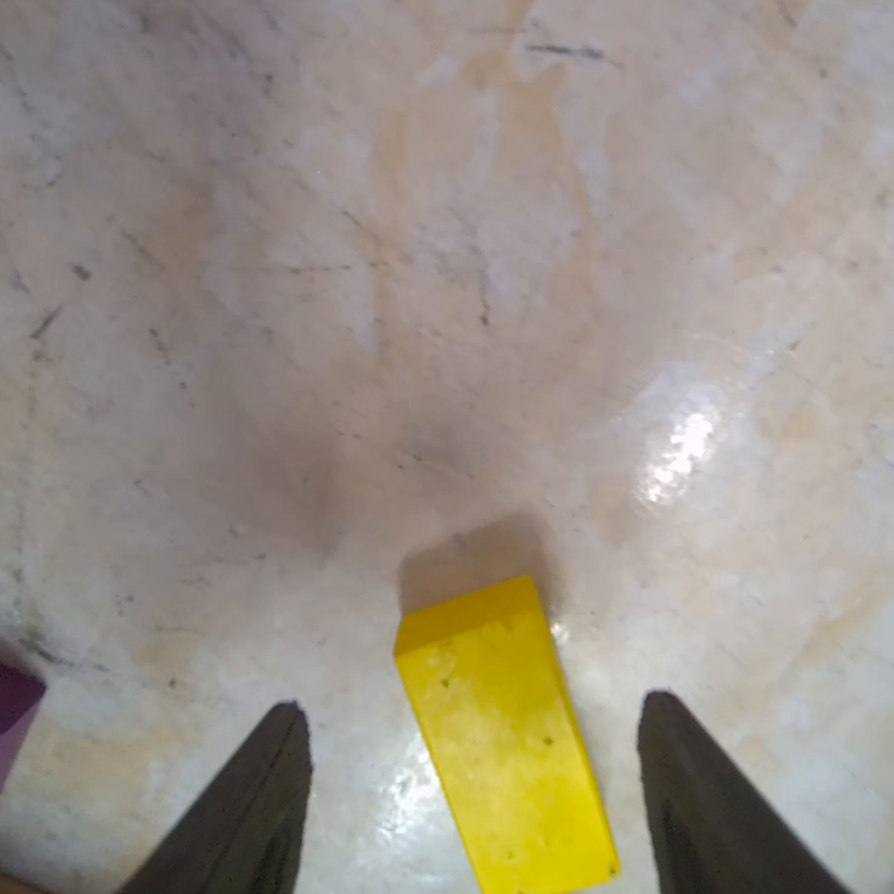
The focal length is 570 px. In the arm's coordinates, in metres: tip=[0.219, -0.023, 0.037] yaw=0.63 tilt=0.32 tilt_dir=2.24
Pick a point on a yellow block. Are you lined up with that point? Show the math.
Yellow block: at (476, 658)
Spot straight below the gripper: (472, 692)
Gap right in the picture ~ 0.001 m
Gap up in the picture ~ 0.006 m
Picture right, in the arm's axes = (cos(yaw), sin(yaw)) = (cos(0.63), sin(0.63)) = (0.808, 0.589)
Picture up, in the arm's axes = (-sin(yaw), cos(yaw)) = (-0.589, 0.808)
Move = gap right * picture right + gap up * picture up = 0.001 * (0.808, 0.589) + 0.006 * (-0.589, 0.808) = (-0.003, 0.005) m
New position = tip + move = (0.219, -0.023) + (-0.003, 0.005) = (0.216, -0.018) m
Distance to move = sqrt((-0.003)**2 + 0.005**2) = 0.006 m
Lined up (within 0.02 m)? 0.006 < 0.02, so yes
